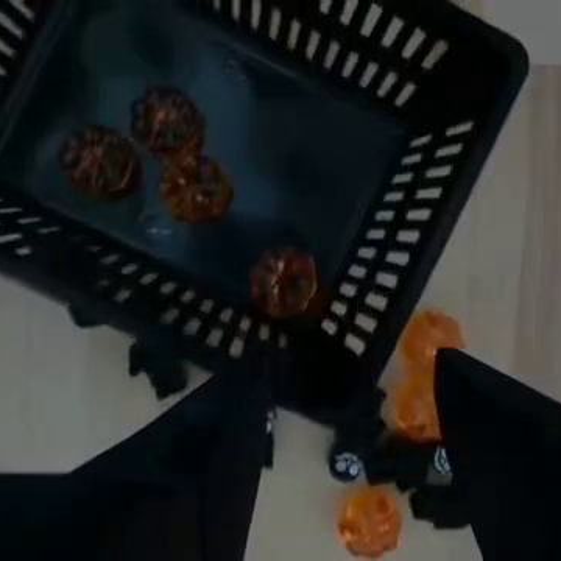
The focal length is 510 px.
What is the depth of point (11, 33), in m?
0.159
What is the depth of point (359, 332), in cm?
14.5
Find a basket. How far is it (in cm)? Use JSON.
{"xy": [352, 92], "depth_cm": 17.6}
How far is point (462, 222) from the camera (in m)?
0.187
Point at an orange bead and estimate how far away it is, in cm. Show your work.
Pixel: (370, 513)
Endpoints: (338, 522), (399, 522)
Size in pixels = 399 - 338 = 61 px
Actual size ≈ 2.2 cm
Depth = focal length × actual size / size in pixels = 510 × 2.2 / 61 = 18.4 cm
